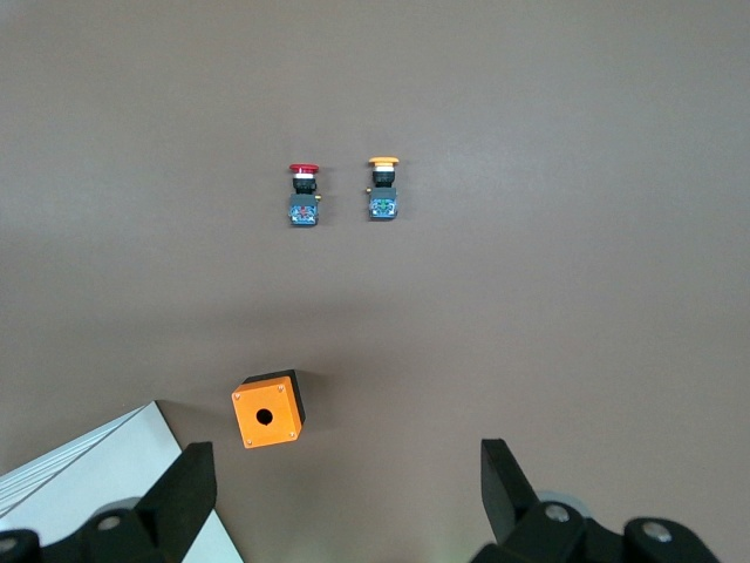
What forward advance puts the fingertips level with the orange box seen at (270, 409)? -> 405 mm
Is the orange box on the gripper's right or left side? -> Left
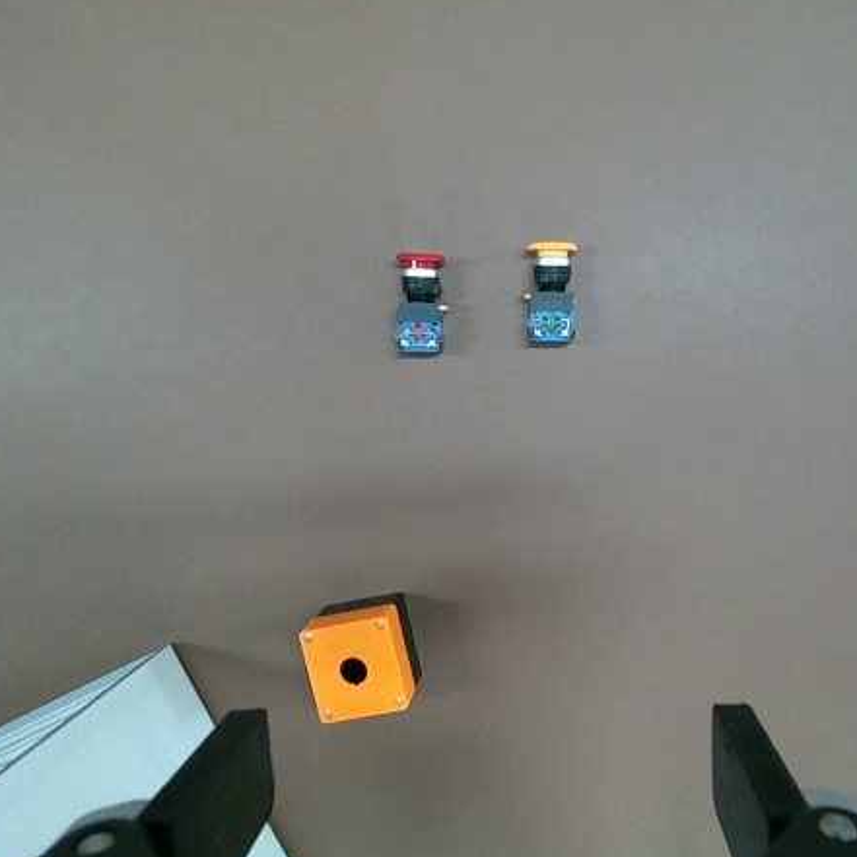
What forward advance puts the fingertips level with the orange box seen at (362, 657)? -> 405 mm
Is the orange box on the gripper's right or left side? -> Left
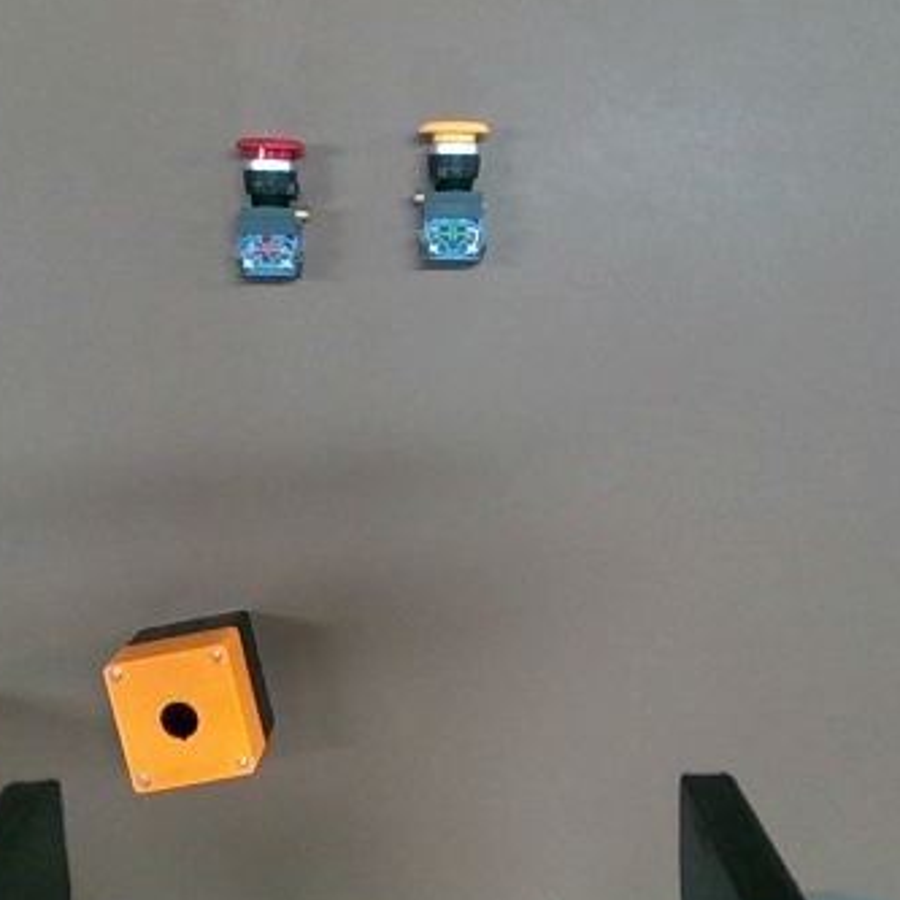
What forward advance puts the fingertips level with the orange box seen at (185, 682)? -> 406 mm
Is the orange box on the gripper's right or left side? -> Left
